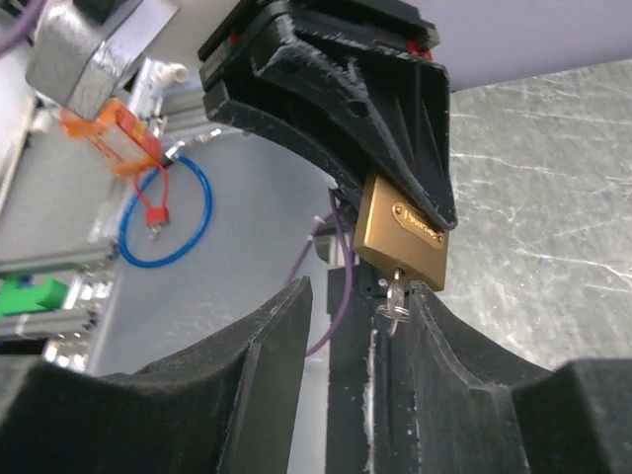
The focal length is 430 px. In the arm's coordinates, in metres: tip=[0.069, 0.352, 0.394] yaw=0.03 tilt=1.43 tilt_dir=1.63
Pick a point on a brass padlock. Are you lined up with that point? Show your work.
Brass padlock: pixel (396, 242)
Where the gripper would land if lowered straight down: (455, 432)
Error right in the picture ≈ 0.008 m (as if seen from straight overhead; perspective puts the point's pixel left of the landing spot)
Error up in the picture ≈ 0.036 m
Picture right, in the arm's axes = (cos(yaw), sin(yaw)) = (cos(0.03), sin(0.03)) = (1.000, 0.030)
Picture up, in the arm's axes = (-sin(yaw), cos(yaw)) = (-0.030, 1.000)
Move = error right · picture right + error up · picture up = 0.008 · (1.000, 0.030) + 0.036 · (-0.030, 1.000) = (0.007, 0.036) m
Target = tip + move = (0.069, 0.352) + (0.007, 0.036) = (0.076, 0.388) m
Length of the move = √(0.007² + 0.036²) = 0.037 m
Lined up (within 0.02 m)? 0.037 ≥ 0.02, so no
